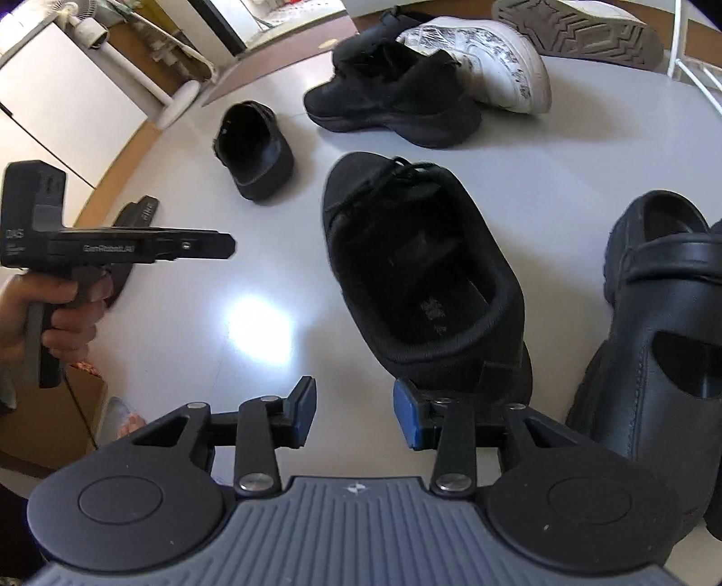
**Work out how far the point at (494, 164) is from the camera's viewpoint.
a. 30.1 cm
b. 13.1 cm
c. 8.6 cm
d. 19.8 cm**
a

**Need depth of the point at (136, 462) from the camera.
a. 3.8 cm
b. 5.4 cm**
b

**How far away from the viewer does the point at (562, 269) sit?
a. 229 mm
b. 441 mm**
a

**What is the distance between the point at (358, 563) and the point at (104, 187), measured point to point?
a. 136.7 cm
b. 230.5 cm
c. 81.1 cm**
a

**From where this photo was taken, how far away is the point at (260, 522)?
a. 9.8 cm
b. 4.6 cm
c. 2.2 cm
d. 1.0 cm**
b

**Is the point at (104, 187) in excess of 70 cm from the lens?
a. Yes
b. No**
a

